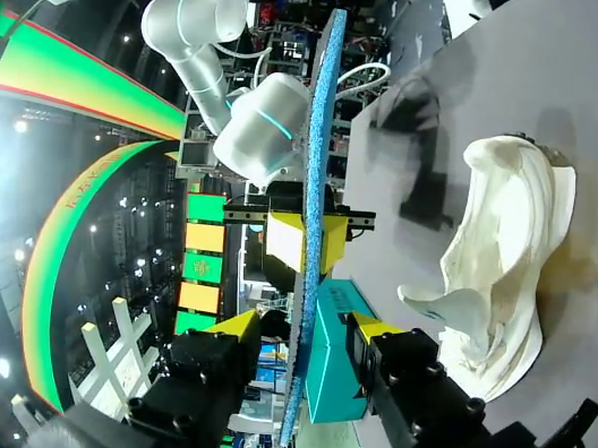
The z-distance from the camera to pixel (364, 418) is 47.0 cm.
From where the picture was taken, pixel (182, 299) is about 646.3 cm away.
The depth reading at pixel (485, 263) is 19.0 cm.
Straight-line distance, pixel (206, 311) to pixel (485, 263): 741.8 cm.
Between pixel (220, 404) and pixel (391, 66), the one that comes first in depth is pixel (220, 404).
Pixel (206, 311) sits 647.8 cm from the camera.
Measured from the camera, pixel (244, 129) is 33.2 cm away.
